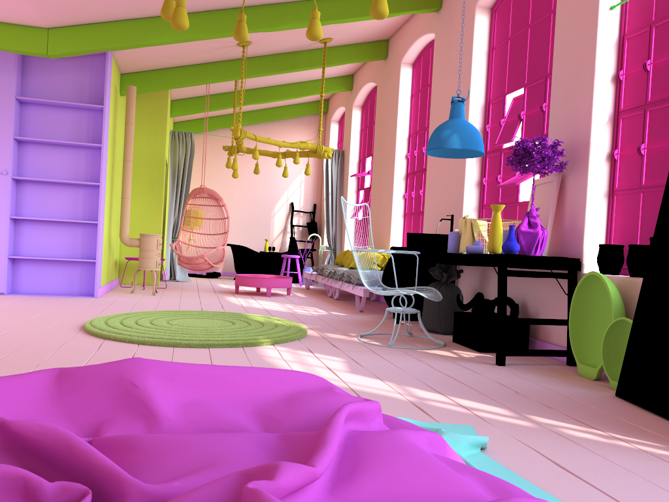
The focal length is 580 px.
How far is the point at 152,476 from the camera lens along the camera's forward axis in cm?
96

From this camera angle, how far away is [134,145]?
363 inches

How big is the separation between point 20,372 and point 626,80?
4.55 m

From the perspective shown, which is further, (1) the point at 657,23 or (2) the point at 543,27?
(2) the point at 543,27

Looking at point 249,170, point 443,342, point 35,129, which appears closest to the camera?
point 443,342

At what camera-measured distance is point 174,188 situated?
419 inches

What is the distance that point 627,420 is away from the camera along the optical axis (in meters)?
2.94

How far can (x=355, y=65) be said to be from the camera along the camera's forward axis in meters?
10.5

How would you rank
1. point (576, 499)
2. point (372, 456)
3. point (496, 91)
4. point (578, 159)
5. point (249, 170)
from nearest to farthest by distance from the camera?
1. point (372, 456)
2. point (576, 499)
3. point (578, 159)
4. point (496, 91)
5. point (249, 170)

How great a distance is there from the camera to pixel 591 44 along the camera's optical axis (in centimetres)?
443

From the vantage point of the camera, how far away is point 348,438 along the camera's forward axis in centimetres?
122

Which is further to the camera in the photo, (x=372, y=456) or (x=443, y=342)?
(x=443, y=342)

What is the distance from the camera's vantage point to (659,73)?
4.05 meters

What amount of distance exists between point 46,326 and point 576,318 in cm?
418

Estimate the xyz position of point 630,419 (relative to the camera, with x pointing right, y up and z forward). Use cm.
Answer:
(151, -83, 295)

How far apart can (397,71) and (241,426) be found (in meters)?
8.11

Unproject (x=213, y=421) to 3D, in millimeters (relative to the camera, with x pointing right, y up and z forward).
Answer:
(-278, -377, 1331)

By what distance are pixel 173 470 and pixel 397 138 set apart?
804 centimetres

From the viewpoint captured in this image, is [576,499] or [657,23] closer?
[576,499]

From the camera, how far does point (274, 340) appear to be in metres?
4.56

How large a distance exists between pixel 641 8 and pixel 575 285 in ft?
6.85

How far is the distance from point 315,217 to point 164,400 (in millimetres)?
12040

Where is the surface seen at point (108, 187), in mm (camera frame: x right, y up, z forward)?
(-2976, 928, 7638)
